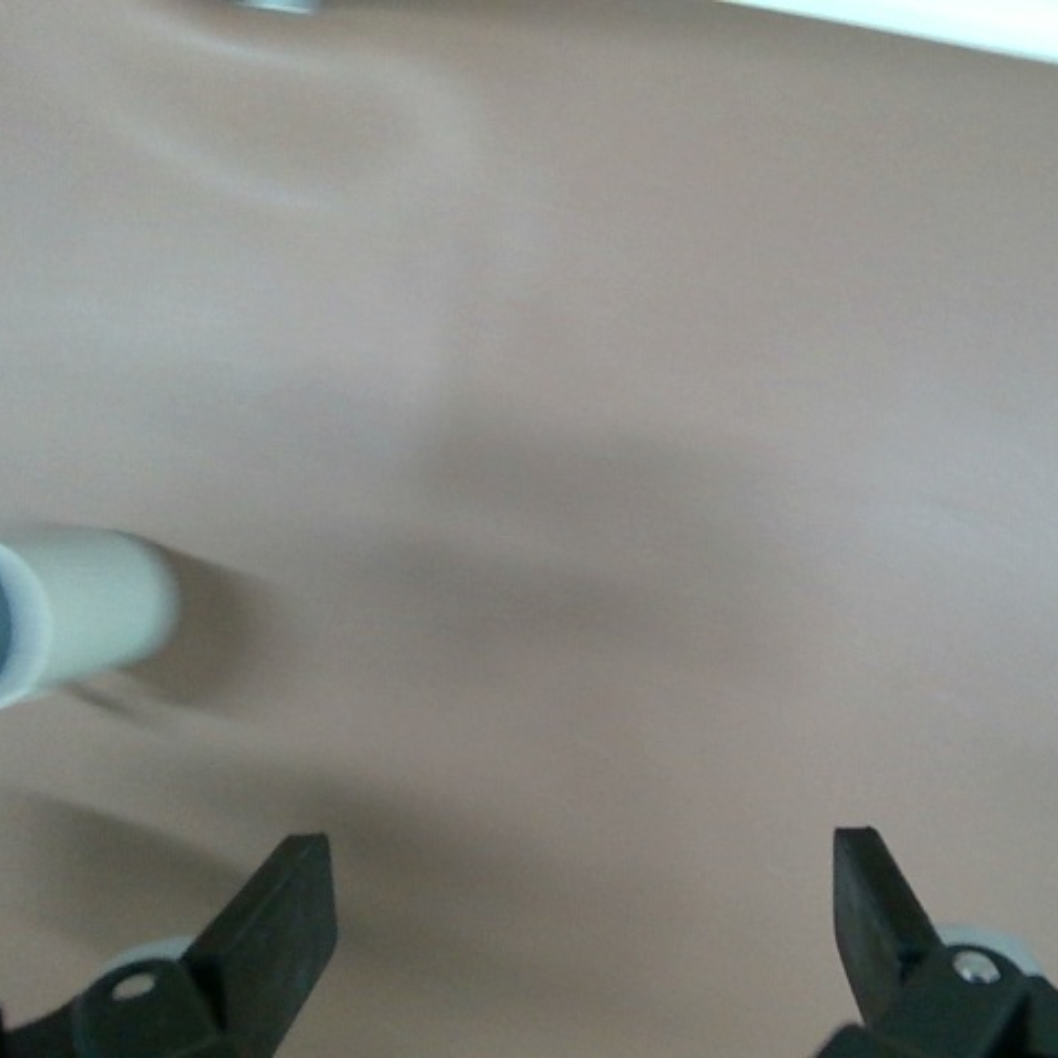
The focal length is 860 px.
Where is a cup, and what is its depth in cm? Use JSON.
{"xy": [36, 607], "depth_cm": 38.7}
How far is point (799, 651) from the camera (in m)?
0.429
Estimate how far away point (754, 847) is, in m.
0.440
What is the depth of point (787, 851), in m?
0.438
